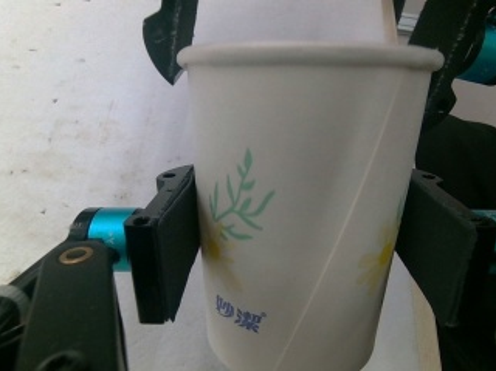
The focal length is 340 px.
The estimated depth of the smooth tapered paper cup at (301, 217) from the camera is 0.06 m.
The depth at pixel (188, 310) is 0.15 m.
Taking depth into account, pixel (188, 310) and the smooth tapered paper cup at (301, 217) are 0.10 m apart.
In terms of distance to the camera, between pixel (391, 335) and pixel (428, 189) the larger belongs to pixel (391, 335).
